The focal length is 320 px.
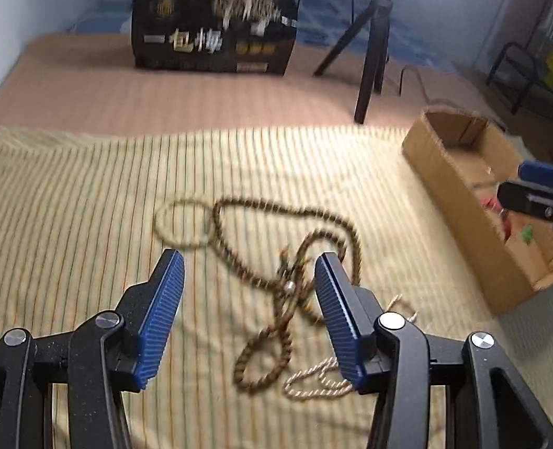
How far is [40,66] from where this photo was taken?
35.4 cm

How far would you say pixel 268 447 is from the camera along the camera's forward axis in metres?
0.185

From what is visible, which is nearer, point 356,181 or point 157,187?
point 157,187

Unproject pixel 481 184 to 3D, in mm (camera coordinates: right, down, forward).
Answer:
(293, -45, 391)

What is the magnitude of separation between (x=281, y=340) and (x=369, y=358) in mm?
170

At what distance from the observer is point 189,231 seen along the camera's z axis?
26.8 cm

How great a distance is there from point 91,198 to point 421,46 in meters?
0.955

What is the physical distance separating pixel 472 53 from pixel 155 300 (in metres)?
2.455

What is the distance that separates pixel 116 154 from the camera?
0.296 meters

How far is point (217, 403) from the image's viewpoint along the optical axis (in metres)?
0.197

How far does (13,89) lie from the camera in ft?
1.031

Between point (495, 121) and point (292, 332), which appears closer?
point (292, 332)

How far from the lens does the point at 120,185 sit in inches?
10.88

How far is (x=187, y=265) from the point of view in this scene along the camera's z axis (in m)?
0.250

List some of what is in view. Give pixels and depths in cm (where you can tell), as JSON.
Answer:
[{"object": "black printed bag", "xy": [214, 25], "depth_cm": 37.6}, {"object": "long brown wooden bead necklace", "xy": [280, 313]}, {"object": "cardboard box", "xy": [455, 187], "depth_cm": 30.9}, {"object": "black tripod", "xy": [371, 67], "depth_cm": 39.3}, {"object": "light pearl strand", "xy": [314, 380]}, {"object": "pale bead bracelet", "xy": [182, 223]}]

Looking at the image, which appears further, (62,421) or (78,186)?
(78,186)

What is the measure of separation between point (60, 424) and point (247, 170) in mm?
285

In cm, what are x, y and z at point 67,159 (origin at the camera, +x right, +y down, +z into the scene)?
(-21.4, -6.0, 27.6)
